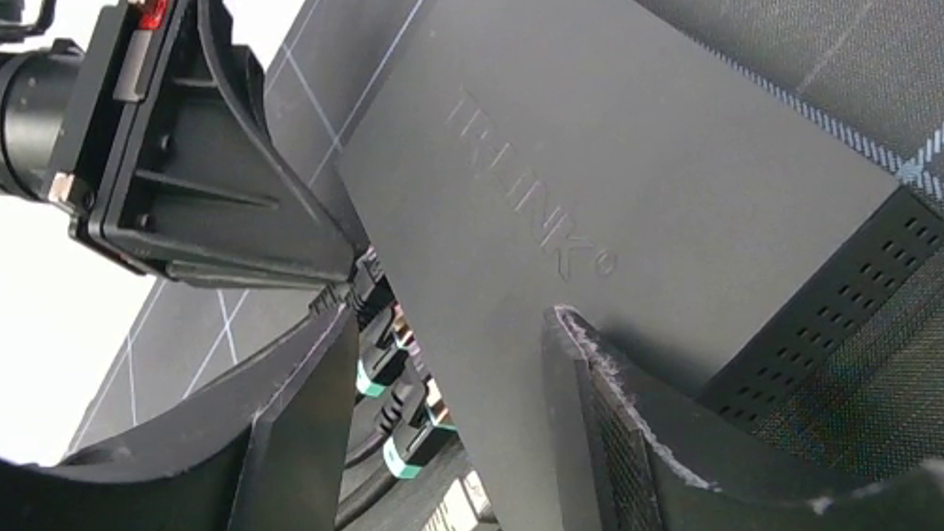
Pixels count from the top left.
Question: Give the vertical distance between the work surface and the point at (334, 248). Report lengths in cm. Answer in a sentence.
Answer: Its height is 2.1 cm.

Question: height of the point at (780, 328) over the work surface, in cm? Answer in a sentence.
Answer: Its height is 2.1 cm.

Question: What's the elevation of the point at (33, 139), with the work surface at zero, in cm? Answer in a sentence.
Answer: It's 10.7 cm up.

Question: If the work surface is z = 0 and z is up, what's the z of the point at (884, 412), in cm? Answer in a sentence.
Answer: It's 0.0 cm up.

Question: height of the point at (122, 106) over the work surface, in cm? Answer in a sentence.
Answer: Its height is 8.7 cm.

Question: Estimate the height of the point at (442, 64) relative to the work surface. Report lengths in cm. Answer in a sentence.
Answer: Its height is 2.5 cm.

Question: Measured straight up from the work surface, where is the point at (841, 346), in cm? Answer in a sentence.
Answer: It's 0.0 cm up.

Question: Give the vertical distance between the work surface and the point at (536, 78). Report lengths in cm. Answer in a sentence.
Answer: It's 2.4 cm up.

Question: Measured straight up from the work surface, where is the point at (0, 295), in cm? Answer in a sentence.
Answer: Its height is 6.8 cm.

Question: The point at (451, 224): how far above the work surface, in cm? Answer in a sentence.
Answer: Its height is 2.5 cm.

